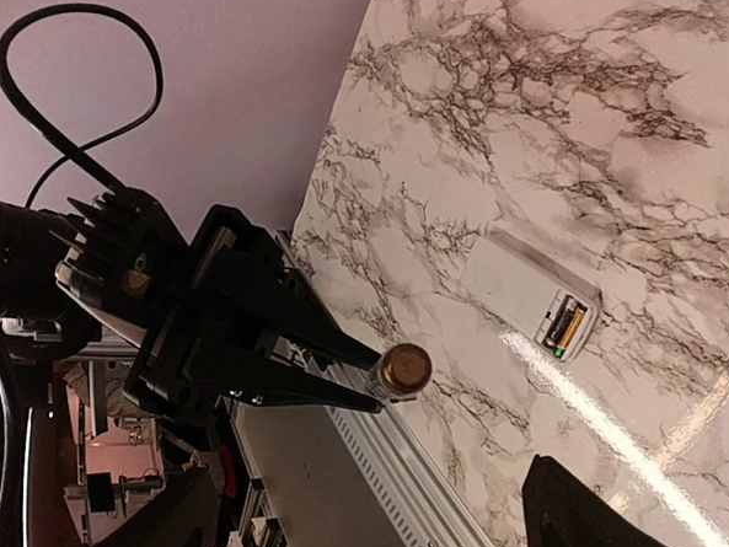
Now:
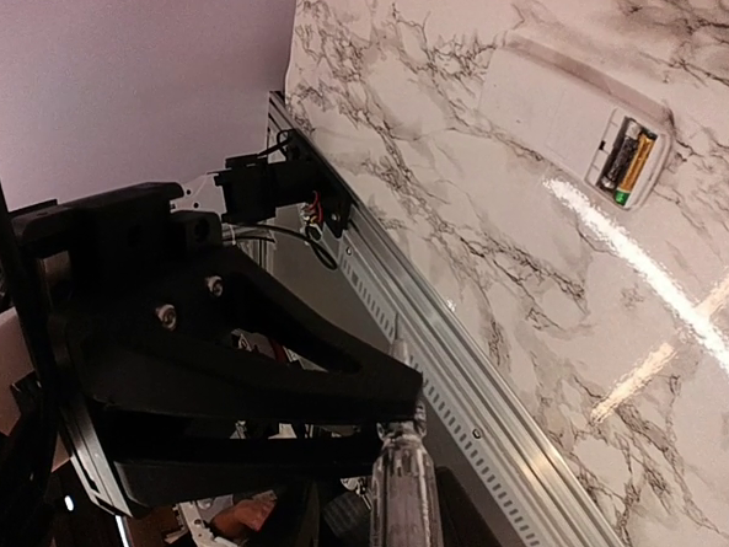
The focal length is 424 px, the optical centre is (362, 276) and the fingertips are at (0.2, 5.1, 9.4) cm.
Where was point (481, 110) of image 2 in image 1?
[462, 281]
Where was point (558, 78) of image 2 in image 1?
[522, 262]
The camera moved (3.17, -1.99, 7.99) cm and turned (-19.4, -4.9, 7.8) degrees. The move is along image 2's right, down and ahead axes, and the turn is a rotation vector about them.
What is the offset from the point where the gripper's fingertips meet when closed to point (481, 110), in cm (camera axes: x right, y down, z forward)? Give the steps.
Same point in image 1: (462, 281)
Lens distortion: too large to triangulate
Depth by eye ≈ 27.1 cm
Right of the camera ≈ 8.2 cm
Down from the camera ≈ -11.5 cm
Offset = (right, down, depth) − fingertips = (8.2, -11.5, 27.1) − (0.2, 5.1, 9.4) = (8.0, -16.6, 17.7) cm
If I closed now, would that point be between the fingertips? no
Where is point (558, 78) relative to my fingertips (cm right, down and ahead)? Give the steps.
Same point in image 1: (522, 262)
Lens distortion: too large to triangulate
Depth by eye ≈ 21.0 cm
Right of the camera ≈ 11.4 cm
Down from the camera ≈ -11.5 cm
Offset = (right, down, depth) − fingertips = (11.4, -11.5, 21.0) − (0.2, 5.1, 9.4) = (11.2, -16.6, 11.6) cm
If I closed now, would that point be between the fingertips? no
